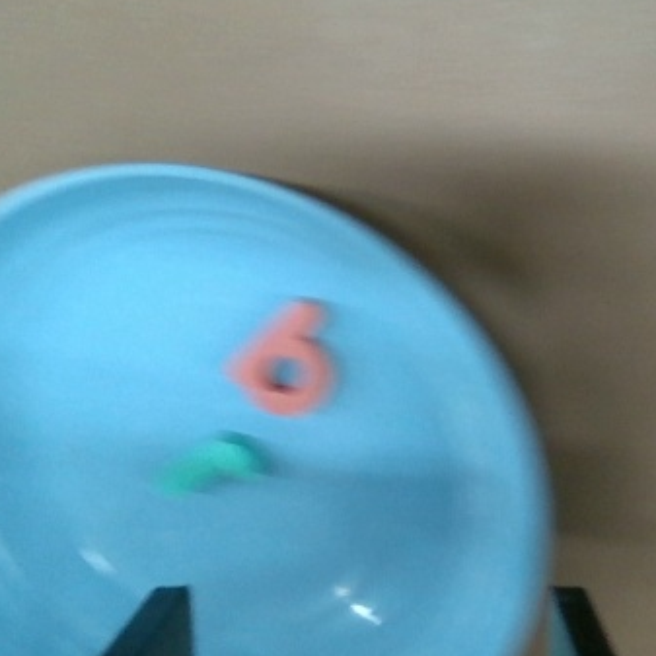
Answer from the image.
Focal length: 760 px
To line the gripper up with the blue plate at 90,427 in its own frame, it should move 0.090m to the left and 0.026m up.
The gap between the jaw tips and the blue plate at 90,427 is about 0.117m.
